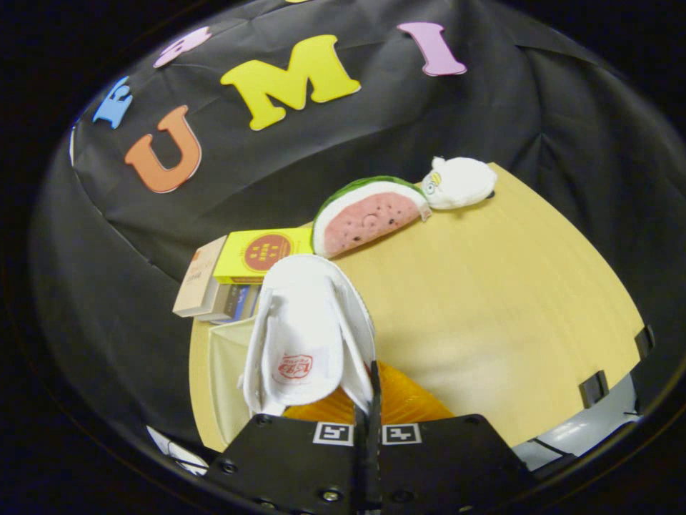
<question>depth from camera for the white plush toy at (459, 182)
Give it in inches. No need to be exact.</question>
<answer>19 inches</answer>
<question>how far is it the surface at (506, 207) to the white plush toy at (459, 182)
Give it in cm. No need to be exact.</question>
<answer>18 centimetres</answer>
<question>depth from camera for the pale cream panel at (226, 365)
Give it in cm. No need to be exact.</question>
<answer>35 centimetres</answer>
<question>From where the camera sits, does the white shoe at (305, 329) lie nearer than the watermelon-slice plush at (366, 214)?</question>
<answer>yep</answer>
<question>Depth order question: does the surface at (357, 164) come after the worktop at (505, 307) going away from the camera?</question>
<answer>yep</answer>
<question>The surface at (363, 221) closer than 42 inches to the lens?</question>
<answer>yep</answer>
